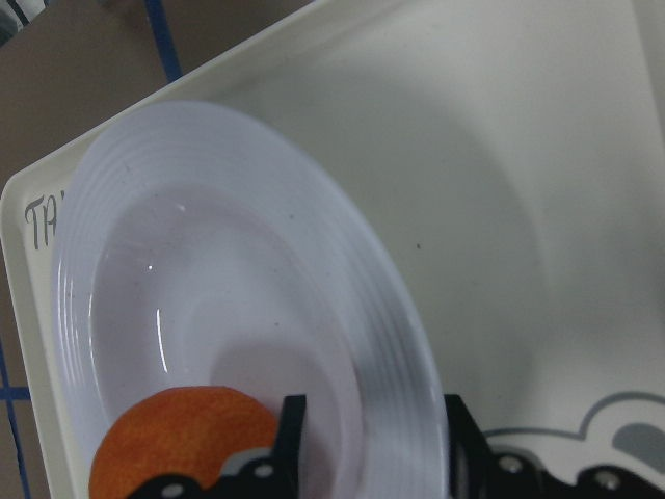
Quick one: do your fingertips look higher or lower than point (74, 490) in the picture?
higher

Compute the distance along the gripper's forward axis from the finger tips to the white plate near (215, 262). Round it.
7 cm

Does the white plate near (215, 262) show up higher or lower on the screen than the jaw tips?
higher

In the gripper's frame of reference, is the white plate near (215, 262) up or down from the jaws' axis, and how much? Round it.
up by 5 cm

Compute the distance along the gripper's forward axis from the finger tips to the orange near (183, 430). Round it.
1 cm

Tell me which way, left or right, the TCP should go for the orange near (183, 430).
left

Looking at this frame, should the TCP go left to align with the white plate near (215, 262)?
yes

